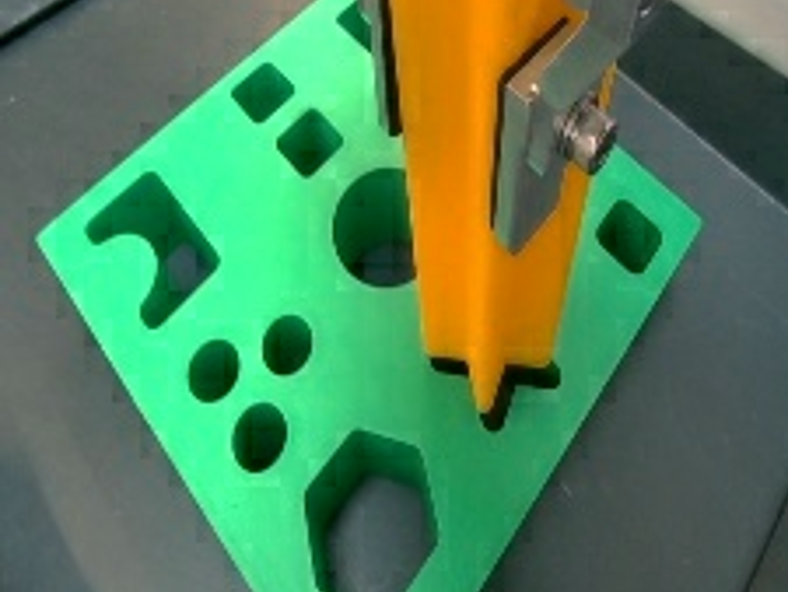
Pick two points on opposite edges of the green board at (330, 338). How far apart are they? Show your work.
True size ≈ 23.6 cm
Opposite edges: (94, 190), (547, 475)
Apparent size = √((547 − 94)² + (475 − 190)²) = 535 px
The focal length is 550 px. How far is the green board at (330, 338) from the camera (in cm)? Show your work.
Distance from the camera = focal length × true size ÷ apparent size = 550 × 23.6 ÷ 535 = 24.3 cm
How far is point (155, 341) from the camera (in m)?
0.236
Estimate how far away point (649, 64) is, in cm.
36.1
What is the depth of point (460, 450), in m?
0.221
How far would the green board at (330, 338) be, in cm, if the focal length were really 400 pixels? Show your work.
Distance from the camera = focal length × true size ÷ apparent size = 400 × 23.6 ÷ 535 = 17.6 cm
